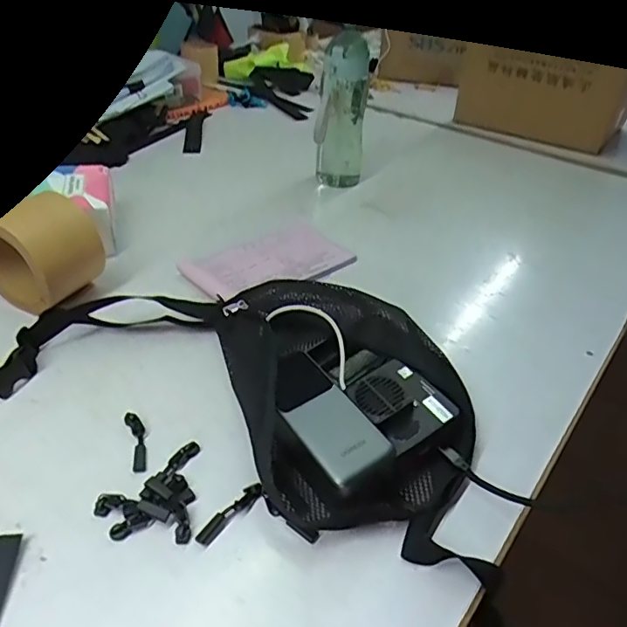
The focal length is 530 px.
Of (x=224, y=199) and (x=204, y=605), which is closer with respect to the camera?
(x=204, y=605)

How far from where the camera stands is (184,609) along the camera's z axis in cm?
33.1

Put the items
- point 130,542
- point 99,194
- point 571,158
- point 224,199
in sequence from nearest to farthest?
point 130,542
point 99,194
point 224,199
point 571,158

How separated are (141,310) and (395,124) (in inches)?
27.73

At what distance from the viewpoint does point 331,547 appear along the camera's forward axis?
372 millimetres

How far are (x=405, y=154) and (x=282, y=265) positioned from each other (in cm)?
56.9

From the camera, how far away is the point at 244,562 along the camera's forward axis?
0.358 meters

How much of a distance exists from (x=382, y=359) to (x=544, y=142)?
73.9 cm

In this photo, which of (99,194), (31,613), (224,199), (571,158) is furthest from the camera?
(571,158)

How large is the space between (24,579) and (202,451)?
0.468 feet

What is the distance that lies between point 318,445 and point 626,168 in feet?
2.524

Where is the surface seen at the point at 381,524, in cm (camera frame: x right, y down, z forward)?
(4.8, 15.0, 38.0)

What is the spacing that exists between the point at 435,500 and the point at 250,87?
99.7 centimetres

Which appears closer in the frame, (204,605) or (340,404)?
(204,605)

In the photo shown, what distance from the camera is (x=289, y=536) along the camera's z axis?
376 mm

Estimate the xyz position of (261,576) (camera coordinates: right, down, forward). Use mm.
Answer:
(-34, 174, 353)

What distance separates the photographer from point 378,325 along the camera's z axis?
1.662 feet

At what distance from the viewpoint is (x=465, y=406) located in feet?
1.470

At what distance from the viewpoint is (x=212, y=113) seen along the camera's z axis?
1.055 m

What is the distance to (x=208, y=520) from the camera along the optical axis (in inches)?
14.89

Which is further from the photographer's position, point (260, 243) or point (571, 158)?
point (571, 158)

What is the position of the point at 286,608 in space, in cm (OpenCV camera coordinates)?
(-1.7, 18.7, 33.9)

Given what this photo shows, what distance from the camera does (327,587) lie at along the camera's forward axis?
1.156 feet
